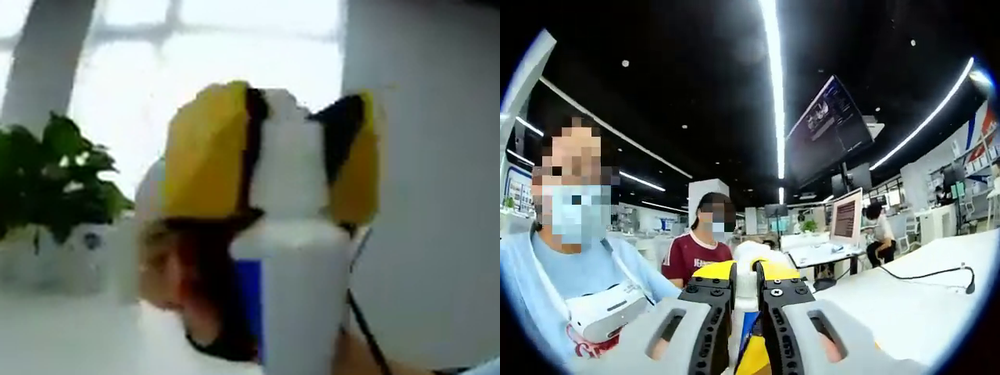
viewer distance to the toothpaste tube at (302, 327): 0.07 m
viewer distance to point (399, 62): 2.31 m
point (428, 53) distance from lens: 2.29 m
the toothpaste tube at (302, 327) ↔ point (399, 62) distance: 2.55 m
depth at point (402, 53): 2.31 m
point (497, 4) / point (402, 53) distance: 0.90 m
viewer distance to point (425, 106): 2.27 m
